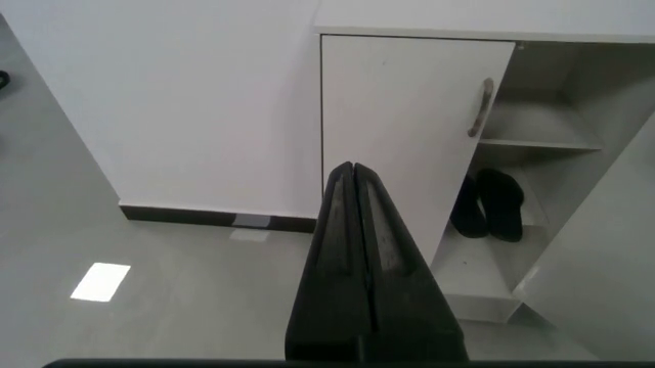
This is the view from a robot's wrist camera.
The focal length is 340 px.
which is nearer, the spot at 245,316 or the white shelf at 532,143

The white shelf at 532,143.

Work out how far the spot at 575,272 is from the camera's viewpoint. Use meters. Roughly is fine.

0.67 m.

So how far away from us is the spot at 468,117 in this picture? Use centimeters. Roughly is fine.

51 cm.

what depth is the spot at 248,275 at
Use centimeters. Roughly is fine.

98 cm.

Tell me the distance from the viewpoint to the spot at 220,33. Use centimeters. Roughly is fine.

66 cm.

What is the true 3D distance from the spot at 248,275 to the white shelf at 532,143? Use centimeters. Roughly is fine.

79 cm.

